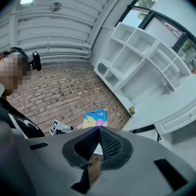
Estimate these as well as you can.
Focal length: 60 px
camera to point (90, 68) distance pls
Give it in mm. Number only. 1419
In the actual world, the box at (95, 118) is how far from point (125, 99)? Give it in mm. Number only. 950
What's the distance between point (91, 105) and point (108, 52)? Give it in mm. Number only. 1024
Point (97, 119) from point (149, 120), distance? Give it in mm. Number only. 527
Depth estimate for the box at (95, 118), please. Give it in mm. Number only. 188
